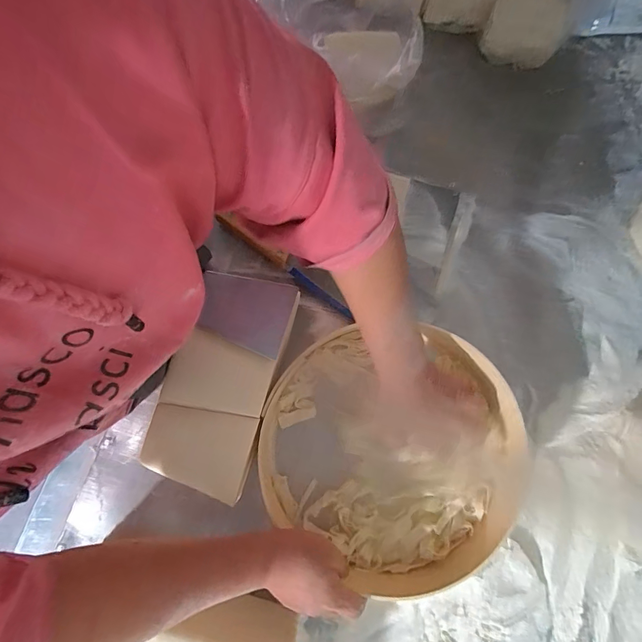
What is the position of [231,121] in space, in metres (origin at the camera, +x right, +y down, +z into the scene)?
(-0.042, -0.094, 0.181)

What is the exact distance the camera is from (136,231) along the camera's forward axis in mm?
181

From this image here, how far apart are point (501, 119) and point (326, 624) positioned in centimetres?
75.9

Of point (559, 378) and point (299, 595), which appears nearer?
point (299, 595)

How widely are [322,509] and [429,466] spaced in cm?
14.0

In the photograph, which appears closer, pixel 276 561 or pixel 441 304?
pixel 276 561

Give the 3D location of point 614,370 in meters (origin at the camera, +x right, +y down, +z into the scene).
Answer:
(0.424, 0.072, 0.553)

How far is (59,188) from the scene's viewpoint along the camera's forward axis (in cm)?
14.4

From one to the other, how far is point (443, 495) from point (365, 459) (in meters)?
0.103

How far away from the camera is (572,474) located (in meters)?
0.513

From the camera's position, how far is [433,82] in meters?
0.583

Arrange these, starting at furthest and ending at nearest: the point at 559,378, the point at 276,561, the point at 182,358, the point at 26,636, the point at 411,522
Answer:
the point at 559,378, the point at 411,522, the point at 182,358, the point at 276,561, the point at 26,636

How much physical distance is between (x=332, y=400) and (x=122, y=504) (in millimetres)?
284

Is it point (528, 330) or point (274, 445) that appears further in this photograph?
point (528, 330)

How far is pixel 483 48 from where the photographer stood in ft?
2.076

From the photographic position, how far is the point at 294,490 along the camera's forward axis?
1.527 feet

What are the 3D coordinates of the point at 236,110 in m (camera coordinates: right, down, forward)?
(-0.040, -0.099, 0.180)

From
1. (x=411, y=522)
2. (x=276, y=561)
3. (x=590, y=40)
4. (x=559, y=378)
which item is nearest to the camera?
(x=276, y=561)

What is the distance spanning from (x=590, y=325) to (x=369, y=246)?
44.6 centimetres

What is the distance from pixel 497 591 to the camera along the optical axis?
48.7 cm

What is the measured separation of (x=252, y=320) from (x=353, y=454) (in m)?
0.210

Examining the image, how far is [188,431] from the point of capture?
0.402 m

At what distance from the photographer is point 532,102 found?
2.070 ft
